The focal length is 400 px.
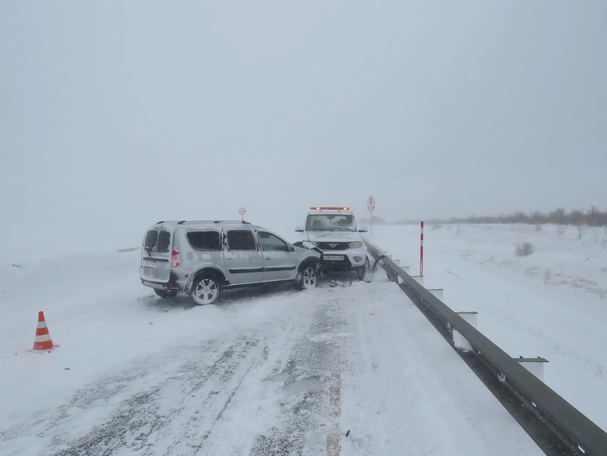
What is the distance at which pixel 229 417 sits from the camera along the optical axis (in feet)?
12.2

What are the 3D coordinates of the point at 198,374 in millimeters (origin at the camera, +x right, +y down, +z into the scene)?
(-1274, 1784, 4831)

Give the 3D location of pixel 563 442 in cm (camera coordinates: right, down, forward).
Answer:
(168, 139, 258)

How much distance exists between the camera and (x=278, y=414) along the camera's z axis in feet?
12.4

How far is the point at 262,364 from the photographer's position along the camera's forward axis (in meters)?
5.10

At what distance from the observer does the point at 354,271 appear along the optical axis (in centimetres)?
1387

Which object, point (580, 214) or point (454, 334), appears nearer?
point (454, 334)

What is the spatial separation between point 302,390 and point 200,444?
1.35 m

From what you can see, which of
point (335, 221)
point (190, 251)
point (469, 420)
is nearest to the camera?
point (469, 420)

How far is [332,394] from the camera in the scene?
4198mm

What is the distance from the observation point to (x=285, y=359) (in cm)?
531

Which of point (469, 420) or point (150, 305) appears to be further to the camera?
point (150, 305)

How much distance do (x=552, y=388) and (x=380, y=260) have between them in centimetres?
805

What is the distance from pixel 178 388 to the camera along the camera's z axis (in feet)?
14.6

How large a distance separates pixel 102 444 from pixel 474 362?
11.9 ft

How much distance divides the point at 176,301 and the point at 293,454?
6.48m

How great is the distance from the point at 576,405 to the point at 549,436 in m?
2.23

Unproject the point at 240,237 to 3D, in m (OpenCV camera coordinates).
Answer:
(-1.45, 0.23, 9.17)

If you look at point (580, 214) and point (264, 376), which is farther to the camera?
point (580, 214)

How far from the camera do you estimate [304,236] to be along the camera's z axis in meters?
12.6

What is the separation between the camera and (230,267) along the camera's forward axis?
8766 mm

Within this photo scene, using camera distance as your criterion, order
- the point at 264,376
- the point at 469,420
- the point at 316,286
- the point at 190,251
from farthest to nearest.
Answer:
1. the point at 316,286
2. the point at 190,251
3. the point at 264,376
4. the point at 469,420

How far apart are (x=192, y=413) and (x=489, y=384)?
282 centimetres
